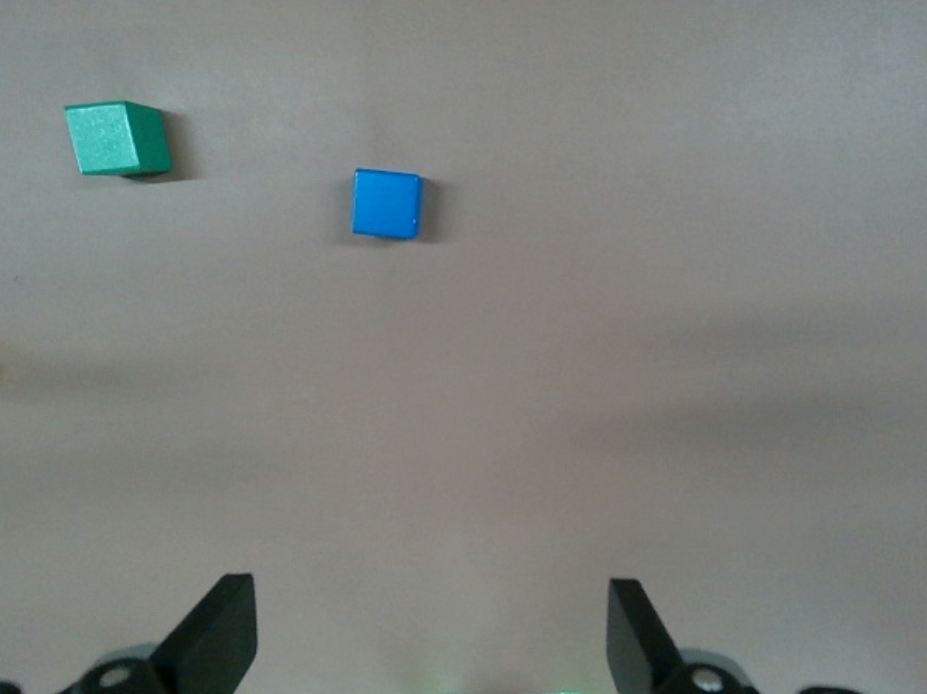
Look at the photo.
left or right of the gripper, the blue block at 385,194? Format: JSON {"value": "left"}
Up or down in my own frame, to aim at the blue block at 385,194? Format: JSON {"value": "up"}
